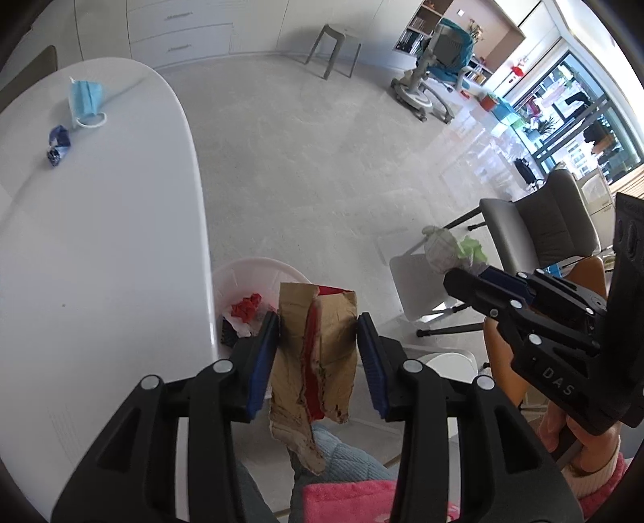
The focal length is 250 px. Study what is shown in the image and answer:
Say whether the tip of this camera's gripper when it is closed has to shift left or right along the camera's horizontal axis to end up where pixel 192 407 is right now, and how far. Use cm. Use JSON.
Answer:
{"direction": "left", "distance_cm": 3.6}

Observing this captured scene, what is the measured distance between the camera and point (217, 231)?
0.959m

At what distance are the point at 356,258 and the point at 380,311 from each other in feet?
0.842

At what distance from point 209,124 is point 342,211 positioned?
88.1 centimetres

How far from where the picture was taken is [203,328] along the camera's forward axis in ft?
0.590

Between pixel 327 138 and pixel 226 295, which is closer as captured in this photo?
pixel 226 295

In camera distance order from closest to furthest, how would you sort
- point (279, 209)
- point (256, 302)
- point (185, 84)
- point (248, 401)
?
point (248, 401) → point (256, 302) → point (279, 209) → point (185, 84)

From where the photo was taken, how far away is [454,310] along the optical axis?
1.229 metres

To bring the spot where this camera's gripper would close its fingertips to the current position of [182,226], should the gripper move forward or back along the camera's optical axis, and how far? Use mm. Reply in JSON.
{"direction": "forward", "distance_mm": 69}

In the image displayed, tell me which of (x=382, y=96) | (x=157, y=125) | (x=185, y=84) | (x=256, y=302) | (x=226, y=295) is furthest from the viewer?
(x=382, y=96)

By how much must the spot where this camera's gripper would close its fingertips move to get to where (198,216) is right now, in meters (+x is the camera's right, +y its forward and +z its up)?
(-0.109, 0.076, 0.077)

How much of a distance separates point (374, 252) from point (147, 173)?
1.046 meters

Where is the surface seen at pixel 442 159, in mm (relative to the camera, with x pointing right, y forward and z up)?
(966, 1627, 802)

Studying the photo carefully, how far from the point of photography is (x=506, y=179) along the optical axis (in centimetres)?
203.6

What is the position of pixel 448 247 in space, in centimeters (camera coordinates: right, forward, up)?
(7.5, 12.7, 0.9)

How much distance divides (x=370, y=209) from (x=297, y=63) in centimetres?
147.2

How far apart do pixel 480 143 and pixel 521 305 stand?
2926 mm

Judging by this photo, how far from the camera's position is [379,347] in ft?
0.300

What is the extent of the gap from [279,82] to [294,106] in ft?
1.034

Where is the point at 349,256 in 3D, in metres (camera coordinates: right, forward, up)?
(0.141, 1.098, 0.026)

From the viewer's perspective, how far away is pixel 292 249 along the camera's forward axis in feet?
3.376

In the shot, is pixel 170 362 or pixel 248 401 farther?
pixel 170 362

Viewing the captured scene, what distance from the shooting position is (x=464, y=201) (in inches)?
60.69

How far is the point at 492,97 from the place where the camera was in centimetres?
252.6

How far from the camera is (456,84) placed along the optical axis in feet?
4.580

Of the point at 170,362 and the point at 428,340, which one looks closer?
the point at 170,362

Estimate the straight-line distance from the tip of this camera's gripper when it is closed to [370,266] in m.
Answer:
1.016
